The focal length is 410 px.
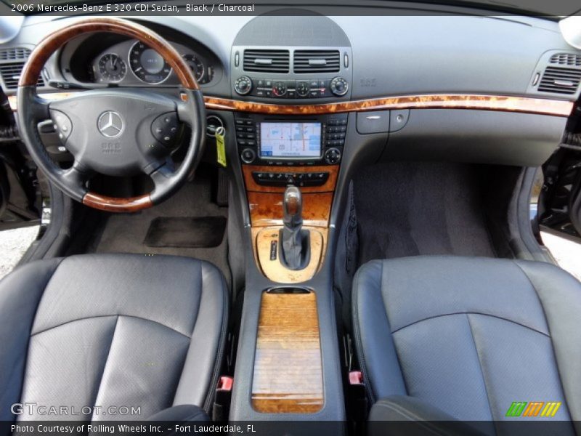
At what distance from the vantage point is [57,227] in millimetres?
1857

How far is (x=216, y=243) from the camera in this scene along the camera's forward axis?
2.07 m

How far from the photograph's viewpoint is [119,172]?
1.26 m

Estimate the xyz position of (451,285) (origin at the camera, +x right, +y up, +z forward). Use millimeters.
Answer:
(488, -206, 1235)

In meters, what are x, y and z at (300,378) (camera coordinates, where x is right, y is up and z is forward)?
(0.03, -0.42, 1.07)

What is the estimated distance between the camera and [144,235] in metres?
2.14

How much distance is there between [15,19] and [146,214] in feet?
3.48

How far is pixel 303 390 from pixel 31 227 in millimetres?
2005

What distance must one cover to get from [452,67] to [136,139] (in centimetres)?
111

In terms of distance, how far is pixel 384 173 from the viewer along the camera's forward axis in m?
2.21

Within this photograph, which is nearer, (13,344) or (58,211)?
(13,344)

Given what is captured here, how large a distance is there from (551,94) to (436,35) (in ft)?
1.62

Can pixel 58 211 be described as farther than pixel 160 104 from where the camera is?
Yes

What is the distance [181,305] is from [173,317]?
0.04 metres

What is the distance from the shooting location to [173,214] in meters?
2.22

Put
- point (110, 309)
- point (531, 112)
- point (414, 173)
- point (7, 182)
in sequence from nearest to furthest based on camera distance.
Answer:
1. point (110, 309)
2. point (531, 112)
3. point (7, 182)
4. point (414, 173)

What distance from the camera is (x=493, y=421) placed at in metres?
0.98

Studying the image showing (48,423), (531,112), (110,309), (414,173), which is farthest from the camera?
(414,173)

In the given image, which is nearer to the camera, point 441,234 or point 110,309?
point 110,309

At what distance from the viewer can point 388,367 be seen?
102cm

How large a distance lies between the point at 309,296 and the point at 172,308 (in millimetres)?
428

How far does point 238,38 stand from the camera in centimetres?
138

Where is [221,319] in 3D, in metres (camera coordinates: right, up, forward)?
(-0.20, -0.29, 1.16)
